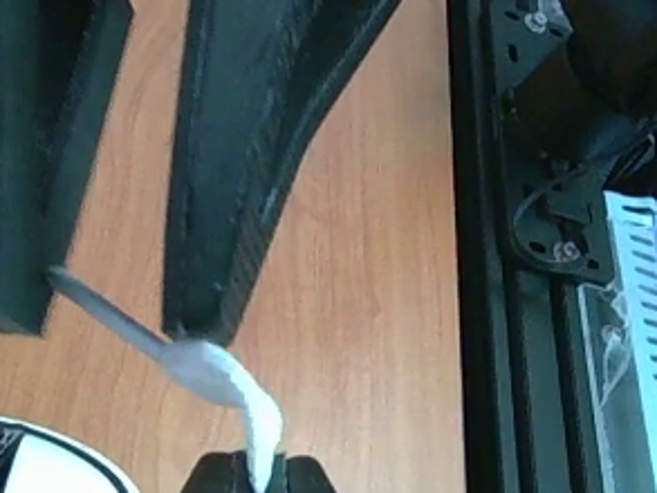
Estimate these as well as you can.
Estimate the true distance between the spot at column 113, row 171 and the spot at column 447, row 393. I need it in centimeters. 19.1
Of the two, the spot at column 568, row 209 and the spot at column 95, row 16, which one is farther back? spot at column 568, row 209
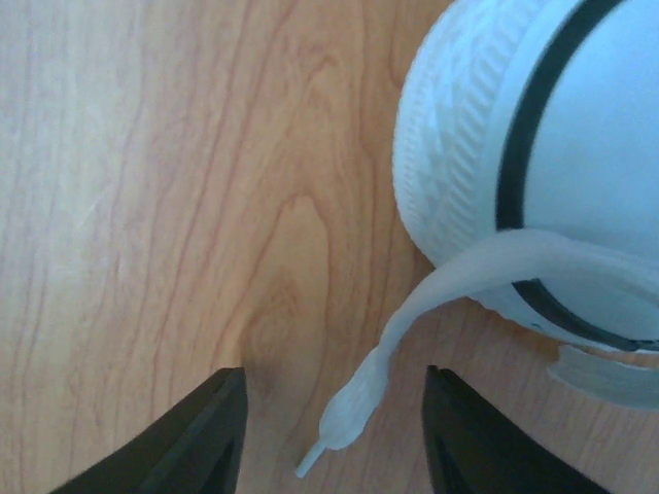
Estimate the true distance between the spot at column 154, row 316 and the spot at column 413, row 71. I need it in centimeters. 7.8
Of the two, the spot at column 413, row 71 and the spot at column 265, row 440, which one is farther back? spot at column 265, row 440
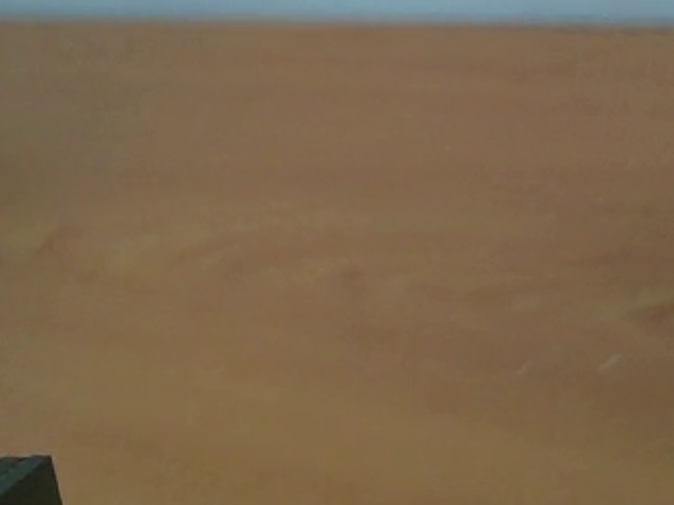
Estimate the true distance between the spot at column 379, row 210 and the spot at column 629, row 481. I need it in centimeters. 18.5
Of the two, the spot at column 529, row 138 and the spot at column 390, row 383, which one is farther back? spot at column 529, row 138
